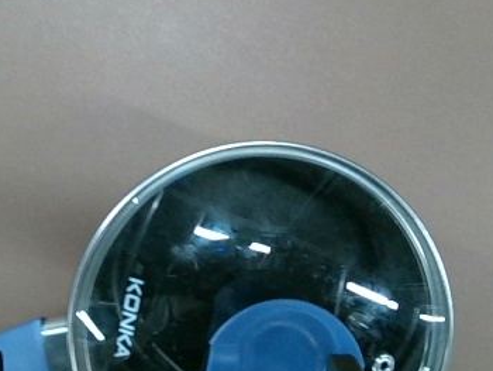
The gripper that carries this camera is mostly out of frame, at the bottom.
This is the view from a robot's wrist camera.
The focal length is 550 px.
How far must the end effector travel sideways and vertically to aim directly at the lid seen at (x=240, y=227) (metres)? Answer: Right by 0.027 m; up by 0.024 m.
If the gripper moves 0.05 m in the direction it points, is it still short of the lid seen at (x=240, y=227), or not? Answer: Yep.
